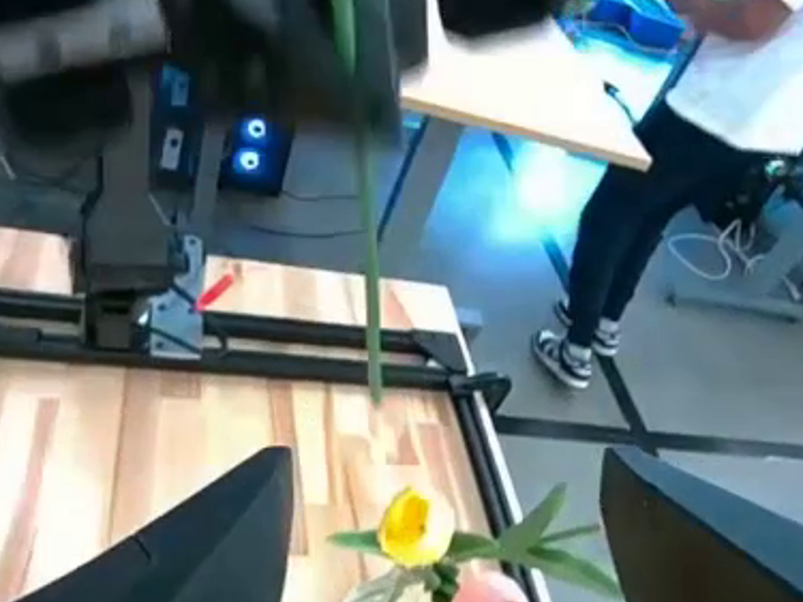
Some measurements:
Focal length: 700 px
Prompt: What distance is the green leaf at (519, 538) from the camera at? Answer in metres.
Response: 0.410 metres

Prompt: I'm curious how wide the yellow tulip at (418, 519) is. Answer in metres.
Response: 0.032 metres

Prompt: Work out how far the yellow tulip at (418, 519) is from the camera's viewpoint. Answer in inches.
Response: 11.9 inches

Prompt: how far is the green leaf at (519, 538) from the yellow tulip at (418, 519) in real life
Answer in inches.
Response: 5.1 inches

